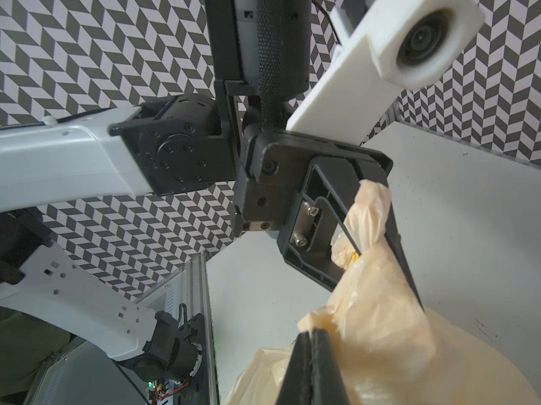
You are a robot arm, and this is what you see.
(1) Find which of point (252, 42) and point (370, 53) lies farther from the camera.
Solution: point (252, 42)
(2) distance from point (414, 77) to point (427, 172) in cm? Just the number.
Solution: 51.7
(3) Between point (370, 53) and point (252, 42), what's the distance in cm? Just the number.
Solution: 6.7
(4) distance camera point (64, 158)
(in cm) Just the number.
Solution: 18.7
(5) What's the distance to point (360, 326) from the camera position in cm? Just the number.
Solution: 8.1
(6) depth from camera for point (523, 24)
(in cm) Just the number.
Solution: 31.8
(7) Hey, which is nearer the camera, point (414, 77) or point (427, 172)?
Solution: point (414, 77)
